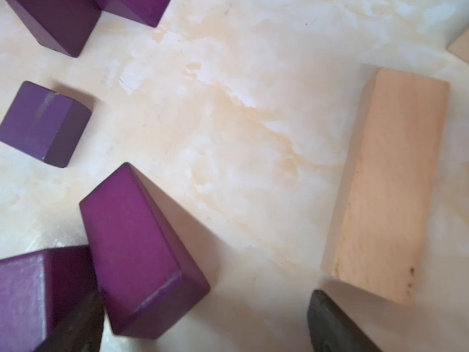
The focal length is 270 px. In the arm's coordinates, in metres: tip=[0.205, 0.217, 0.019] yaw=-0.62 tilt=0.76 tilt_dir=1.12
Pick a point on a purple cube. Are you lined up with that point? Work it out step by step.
Purple cube: at (14, 300)
Where the gripper would land if lowered vertically: (208, 301)
Gap right in the image ≈ -0.061 m
Gap up in the image ≈ 0.002 m
Image right, in the arm's axes = (cos(yaw), sin(yaw)) = (cos(-0.62), sin(-0.62)) = (0.814, -0.581)
Image up, in the arm's axes = (-sin(yaw), cos(yaw)) = (0.581, 0.814)
Move = gap right × image right + gap up × image up = -0.061 × (0.814, -0.581) + 0.002 × (0.581, 0.814) = (-0.048, 0.037) m
Target = tip + move = (0.205, 0.217) + (-0.048, 0.037) = (0.157, 0.254) m
Length of the move = √((-0.048)² + 0.037²) = 0.061 m
Lined up (within 0.02 m)? 0.061 ≥ 0.02, so no
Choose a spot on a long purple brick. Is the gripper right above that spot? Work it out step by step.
Long purple brick: at (138, 252)
Where the gripper would land if lowered vertically: (208, 301)
Gap right in the image ≈ -0.022 m
Gap up in the image ≈ 0.017 m
Image right, in the arm's axes = (cos(yaw), sin(yaw)) = (cos(-0.62), sin(-0.62)) = (0.814, -0.581)
Image up, in the arm's axes = (-sin(yaw), cos(yaw)) = (0.581, 0.814)
Move = gap right × image right + gap up × image up = -0.022 × (0.814, -0.581) + 0.017 × (0.581, 0.814) = (-0.008, 0.027) m
Target = tip + move = (0.205, 0.217) + (-0.008, 0.027) = (0.197, 0.244) m
Length of the move = √((-0.008)² + 0.027²) = 0.028 m
Lined up (within 0.02 m)? 0.028 ≥ 0.02, so no
